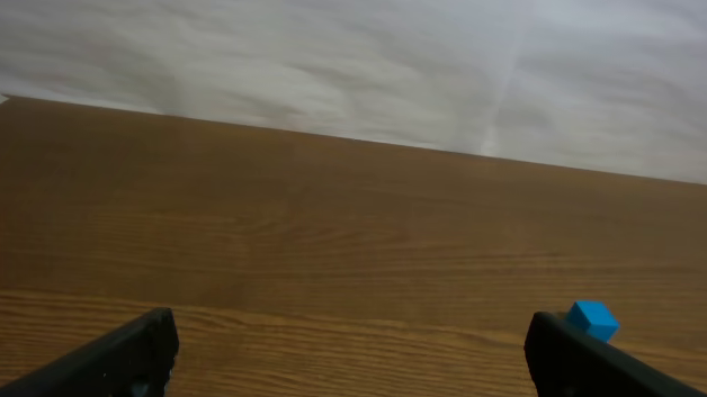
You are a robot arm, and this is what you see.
Range to the surface at <226, 247>? Report lengths in centimeters. No need to be exact. Answer: About 36 centimeters.
In terms of distance to the camera, which is greater: the surface at <646, 317> or the surface at <682, 20>? Answer: The surface at <682, 20>.
Find out if the surface at <133, 189> is farther than 32 centimeters from the camera
True or false? Answer: True.
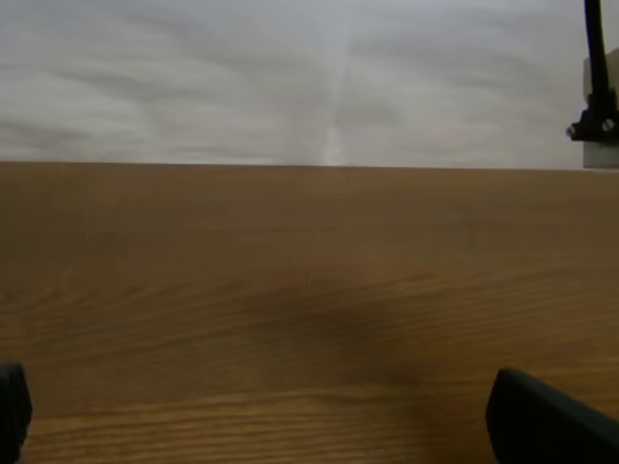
Range to the surface at <176, 148>? Report lengths in centimeters. No need to be exact. Answer: About 62 centimeters.
In terms of distance to the camera, which is greater: the surface at <275, 83> or the surface at <49, 237>? Answer: The surface at <275, 83>.
Find out if the surface at <8, 136> is farther than 40 centimeters from the camera
True or false? Answer: True.
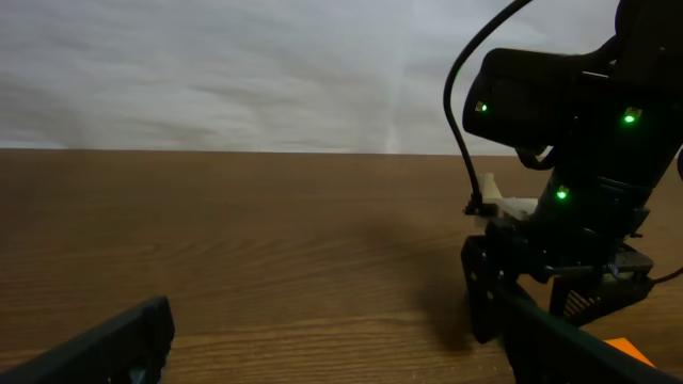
Range to the surface at <147, 191>? Report lengths in centimeters. No need to be exact. Answer: About 48 centimeters.
In terms of distance to the camera, which is greater: the surface at <361, 46> or the surface at <602, 297>? Answer: The surface at <361, 46>.
Find out if the surface at <387, 218> is farther than 100 centimeters from the camera
True or false? Answer: False.
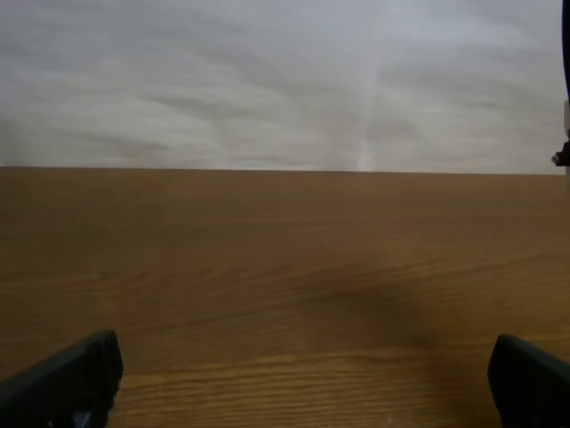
Range to the surface at <139, 407>? Report lengths in centimeters. No need to be exact. Answer: About 27 centimeters.
In terms of distance to the camera, which is greater: the surface at <356, 325> or the surface at <127, 127>? Answer: The surface at <127, 127>.
Find out if the surface at <165, 21> is farther than 70 centimeters from the camera
True or false? Answer: False.
